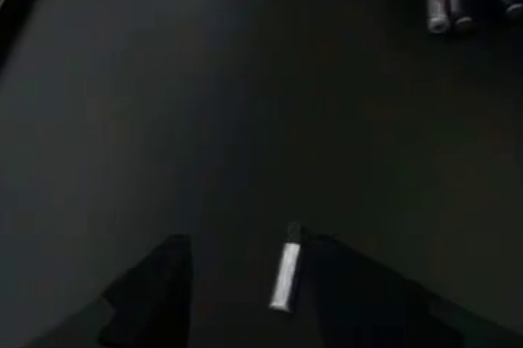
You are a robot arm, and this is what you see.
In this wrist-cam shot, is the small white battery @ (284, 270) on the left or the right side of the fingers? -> right
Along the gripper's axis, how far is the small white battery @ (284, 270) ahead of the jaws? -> ~9.8 centimetres
